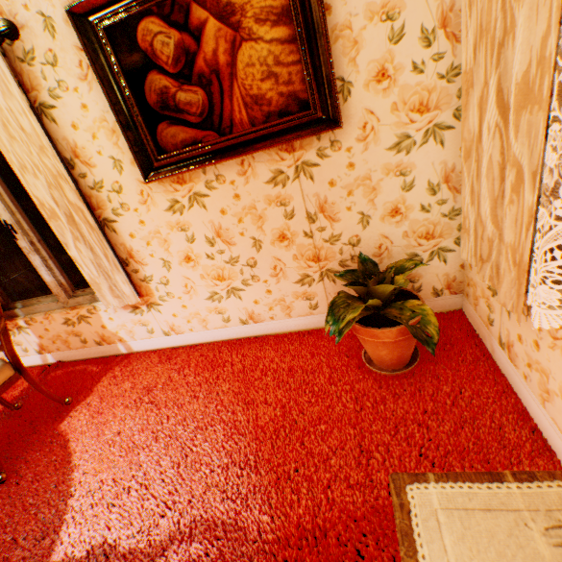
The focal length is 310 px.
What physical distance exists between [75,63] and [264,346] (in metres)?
2.36

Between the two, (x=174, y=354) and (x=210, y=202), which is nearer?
(x=210, y=202)

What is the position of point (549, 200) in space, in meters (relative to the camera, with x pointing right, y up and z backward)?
(1.31, 0.39, -1.50)

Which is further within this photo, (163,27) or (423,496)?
(163,27)

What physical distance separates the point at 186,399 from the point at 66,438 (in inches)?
37.5

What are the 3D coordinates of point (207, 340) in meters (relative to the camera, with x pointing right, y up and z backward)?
(-0.71, -0.57, -2.93)

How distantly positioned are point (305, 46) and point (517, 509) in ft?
7.13

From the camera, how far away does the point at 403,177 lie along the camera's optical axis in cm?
201

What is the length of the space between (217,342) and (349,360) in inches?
50.8

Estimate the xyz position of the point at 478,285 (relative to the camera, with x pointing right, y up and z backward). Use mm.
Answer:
(1292, -34, -1991)

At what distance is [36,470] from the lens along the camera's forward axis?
212cm

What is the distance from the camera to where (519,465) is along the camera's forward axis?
4.50 feet

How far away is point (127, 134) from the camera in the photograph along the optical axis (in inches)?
81.6

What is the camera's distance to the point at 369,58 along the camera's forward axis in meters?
1.75

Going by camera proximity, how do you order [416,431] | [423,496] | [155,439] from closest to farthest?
[423,496]
[416,431]
[155,439]

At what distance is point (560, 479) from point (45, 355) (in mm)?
4230

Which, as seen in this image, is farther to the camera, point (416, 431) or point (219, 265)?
point (219, 265)

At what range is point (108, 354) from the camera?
3.23 metres

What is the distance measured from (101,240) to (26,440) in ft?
5.58

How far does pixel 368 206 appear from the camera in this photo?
2.13 metres

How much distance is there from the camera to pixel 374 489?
1.45 m

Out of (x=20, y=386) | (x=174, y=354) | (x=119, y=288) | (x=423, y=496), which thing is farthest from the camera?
(x=20, y=386)

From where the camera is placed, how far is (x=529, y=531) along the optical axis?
75 centimetres
